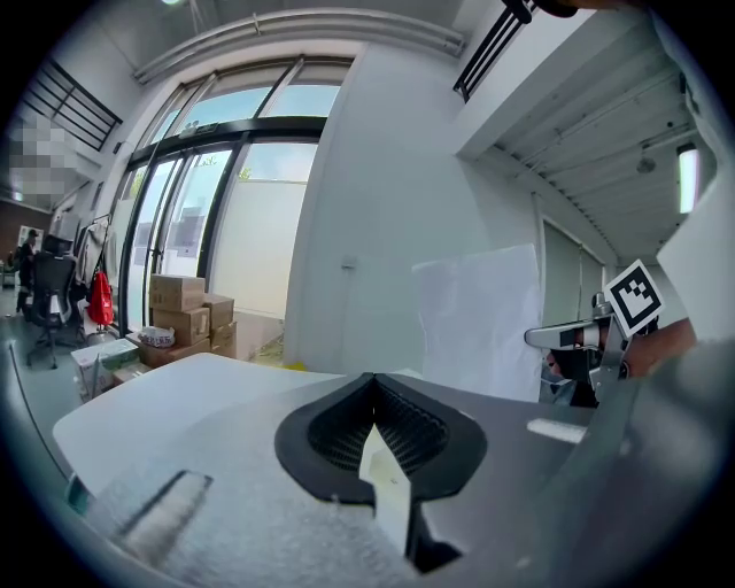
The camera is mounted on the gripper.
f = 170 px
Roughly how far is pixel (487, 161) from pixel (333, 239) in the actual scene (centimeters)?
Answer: Approximately 166.8 cm.
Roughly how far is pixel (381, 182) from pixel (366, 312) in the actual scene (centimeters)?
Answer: Approximately 95.4 cm.
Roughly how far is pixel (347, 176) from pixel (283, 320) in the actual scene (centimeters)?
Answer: Approximately 125.9 cm.
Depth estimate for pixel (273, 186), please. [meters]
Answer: 1.359 m or so.
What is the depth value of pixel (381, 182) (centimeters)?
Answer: Around 115.1 cm.
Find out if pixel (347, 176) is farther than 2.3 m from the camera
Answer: No
